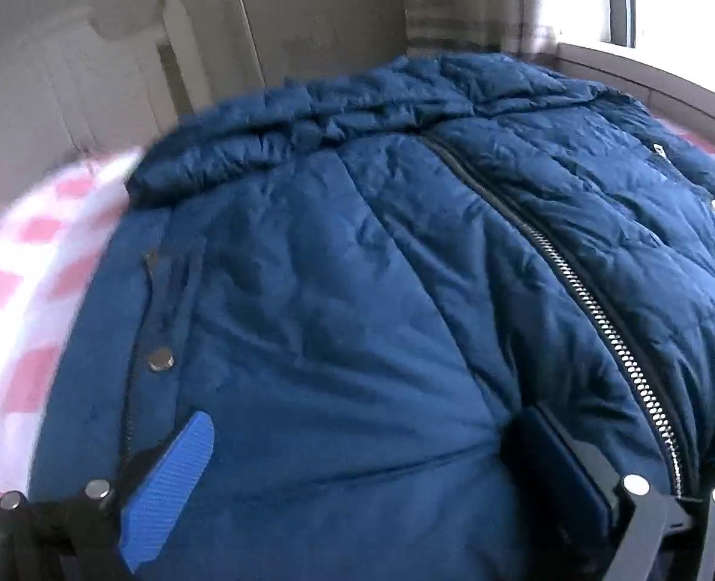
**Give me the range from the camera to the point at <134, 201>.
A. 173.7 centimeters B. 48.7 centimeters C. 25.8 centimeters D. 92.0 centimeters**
C.

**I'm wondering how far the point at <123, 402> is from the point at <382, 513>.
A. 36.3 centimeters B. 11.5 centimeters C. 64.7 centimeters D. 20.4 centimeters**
B.

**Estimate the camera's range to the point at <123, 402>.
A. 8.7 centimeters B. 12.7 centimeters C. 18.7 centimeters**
B.

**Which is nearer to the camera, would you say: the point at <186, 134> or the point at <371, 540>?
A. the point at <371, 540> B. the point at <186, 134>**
A.

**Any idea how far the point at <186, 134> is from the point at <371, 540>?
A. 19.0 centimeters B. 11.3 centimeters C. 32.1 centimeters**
C.

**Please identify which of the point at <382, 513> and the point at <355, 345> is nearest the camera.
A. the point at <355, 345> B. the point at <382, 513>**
B.

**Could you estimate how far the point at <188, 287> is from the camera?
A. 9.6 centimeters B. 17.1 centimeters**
B.

